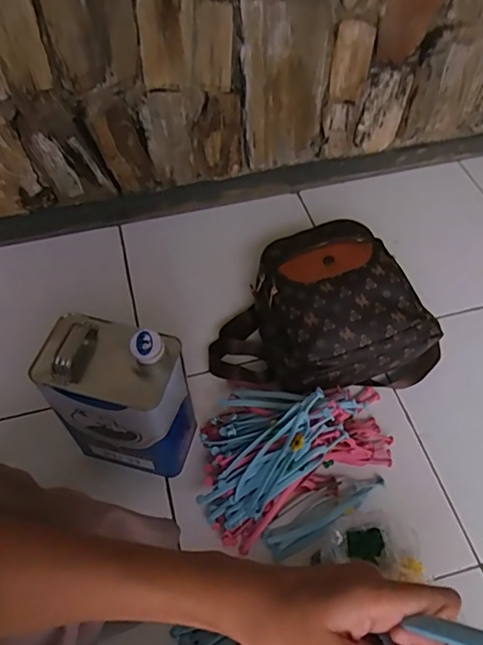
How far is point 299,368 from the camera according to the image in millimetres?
777

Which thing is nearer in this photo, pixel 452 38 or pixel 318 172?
pixel 452 38

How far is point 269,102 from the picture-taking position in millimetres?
955

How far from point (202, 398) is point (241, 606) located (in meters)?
0.580

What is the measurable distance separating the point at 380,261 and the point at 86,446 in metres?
0.524

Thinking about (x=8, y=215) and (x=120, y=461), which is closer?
(x=120, y=461)

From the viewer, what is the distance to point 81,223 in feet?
3.363

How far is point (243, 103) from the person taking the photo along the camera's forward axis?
0.946 m

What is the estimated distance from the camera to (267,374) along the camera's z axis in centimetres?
83.0

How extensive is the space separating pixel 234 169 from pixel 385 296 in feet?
1.480

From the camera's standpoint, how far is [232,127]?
3.184 ft

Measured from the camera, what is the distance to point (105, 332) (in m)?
0.652

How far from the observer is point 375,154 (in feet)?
3.619

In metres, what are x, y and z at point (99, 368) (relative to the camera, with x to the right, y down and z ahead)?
(-0.176, 0.058, 0.634)

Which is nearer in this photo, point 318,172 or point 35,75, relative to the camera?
point 35,75

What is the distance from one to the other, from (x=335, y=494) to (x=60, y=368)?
42.6 centimetres

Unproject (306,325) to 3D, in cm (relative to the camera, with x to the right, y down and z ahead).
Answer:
(9.8, 0.4, 76.8)

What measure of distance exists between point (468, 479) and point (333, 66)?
0.743 metres

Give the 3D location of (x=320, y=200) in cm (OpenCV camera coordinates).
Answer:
(17.2, -26.5, 110.9)

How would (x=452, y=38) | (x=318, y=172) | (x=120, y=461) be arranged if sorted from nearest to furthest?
(x=120, y=461), (x=452, y=38), (x=318, y=172)

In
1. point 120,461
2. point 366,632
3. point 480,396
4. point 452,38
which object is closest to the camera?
point 366,632

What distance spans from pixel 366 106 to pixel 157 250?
516 mm

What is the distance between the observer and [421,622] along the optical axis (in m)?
0.244
